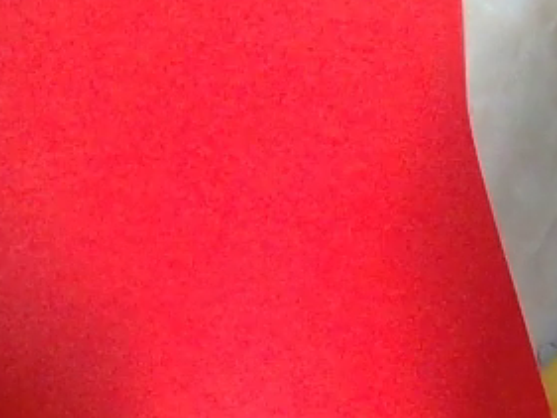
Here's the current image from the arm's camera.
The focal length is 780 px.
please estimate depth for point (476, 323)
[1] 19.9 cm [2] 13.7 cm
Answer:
2
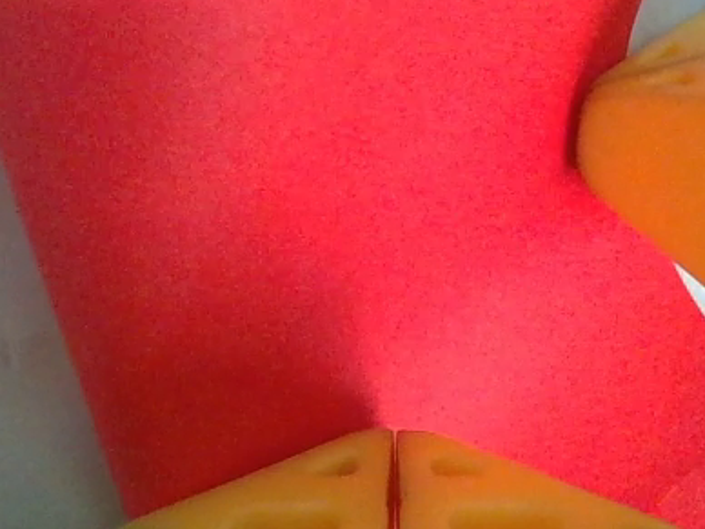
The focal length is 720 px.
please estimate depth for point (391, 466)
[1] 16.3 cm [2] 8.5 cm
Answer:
2
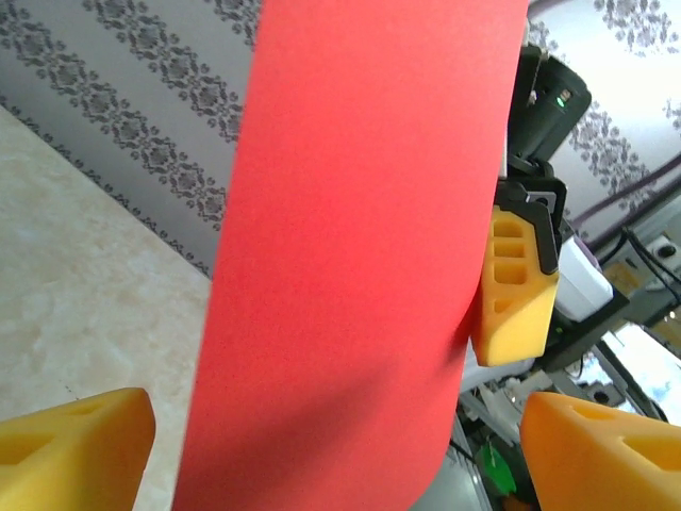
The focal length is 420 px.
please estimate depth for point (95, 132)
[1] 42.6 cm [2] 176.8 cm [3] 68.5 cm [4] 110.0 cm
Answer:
3
